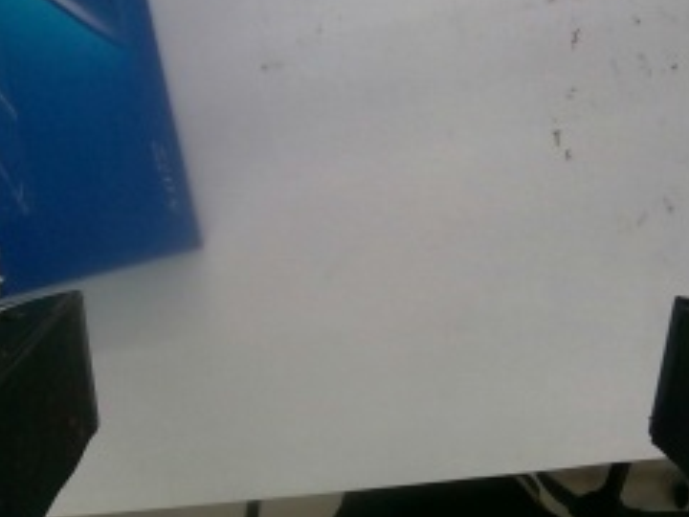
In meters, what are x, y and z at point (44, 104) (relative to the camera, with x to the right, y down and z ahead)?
(-0.097, -0.050, 0.197)

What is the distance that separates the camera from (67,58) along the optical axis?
218 mm

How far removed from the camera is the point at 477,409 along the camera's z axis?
319 mm

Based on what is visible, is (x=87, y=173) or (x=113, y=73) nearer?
(x=87, y=173)

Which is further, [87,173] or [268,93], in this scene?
[268,93]

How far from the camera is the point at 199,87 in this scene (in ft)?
1.03

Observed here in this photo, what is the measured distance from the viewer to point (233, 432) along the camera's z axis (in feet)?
1.09

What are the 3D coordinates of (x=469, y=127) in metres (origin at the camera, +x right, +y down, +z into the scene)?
(0.059, -0.062, 0.304)

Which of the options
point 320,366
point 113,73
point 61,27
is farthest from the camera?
point 320,366

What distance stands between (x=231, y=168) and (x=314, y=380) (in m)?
0.12

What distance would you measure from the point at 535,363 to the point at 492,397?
0.03 meters

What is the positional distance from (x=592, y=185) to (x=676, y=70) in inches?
2.42

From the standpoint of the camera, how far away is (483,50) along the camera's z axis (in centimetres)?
29.9

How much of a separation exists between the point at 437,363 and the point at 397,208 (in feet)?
0.27

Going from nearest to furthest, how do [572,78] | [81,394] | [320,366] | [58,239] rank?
[81,394] < [58,239] < [572,78] < [320,366]

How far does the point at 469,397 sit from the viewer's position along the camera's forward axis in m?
0.32

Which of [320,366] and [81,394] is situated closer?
[81,394]

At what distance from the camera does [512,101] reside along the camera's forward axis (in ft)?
0.99

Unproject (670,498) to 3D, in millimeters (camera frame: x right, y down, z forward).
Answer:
(476, 352, 928)

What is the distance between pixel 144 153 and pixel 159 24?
0.268ft

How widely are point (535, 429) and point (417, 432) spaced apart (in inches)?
2.31

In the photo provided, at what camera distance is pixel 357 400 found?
0.32 m

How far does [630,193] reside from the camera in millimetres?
301
